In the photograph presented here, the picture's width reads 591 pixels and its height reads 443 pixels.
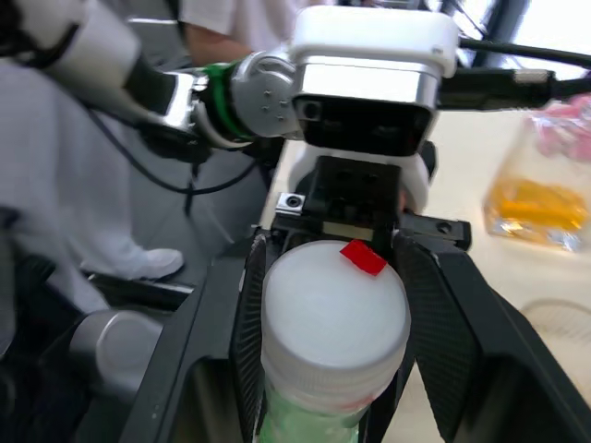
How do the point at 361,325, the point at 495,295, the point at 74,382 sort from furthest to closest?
the point at 74,382 → the point at 361,325 → the point at 495,295

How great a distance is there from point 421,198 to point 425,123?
0.184ft

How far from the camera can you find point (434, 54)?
0.305ft

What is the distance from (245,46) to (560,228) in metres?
0.794

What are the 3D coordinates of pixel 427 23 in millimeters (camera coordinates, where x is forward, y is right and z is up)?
(92, 34, 50)

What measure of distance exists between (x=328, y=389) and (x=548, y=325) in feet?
1.035

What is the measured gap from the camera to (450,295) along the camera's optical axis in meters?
0.067

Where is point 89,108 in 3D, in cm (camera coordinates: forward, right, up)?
(30.2, -17.2, 9.4)

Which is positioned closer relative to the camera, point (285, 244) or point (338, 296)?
point (338, 296)

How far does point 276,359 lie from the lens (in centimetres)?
8.9

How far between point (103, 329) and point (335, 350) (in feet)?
1.404

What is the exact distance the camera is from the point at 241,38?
0.892 meters

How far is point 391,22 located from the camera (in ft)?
0.307

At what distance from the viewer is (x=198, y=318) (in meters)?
0.064

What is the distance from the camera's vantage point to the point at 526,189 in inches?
14.43

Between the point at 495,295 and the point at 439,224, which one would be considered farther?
the point at 439,224

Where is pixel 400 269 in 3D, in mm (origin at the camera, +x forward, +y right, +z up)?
(100, 29, -13)

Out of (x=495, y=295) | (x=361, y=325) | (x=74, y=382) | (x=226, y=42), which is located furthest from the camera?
(x=226, y=42)

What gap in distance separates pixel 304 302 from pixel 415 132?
0.063 m

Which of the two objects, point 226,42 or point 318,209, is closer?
point 318,209

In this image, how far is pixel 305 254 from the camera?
0.101 m

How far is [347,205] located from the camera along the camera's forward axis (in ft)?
0.452

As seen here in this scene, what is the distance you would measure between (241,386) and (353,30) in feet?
0.292
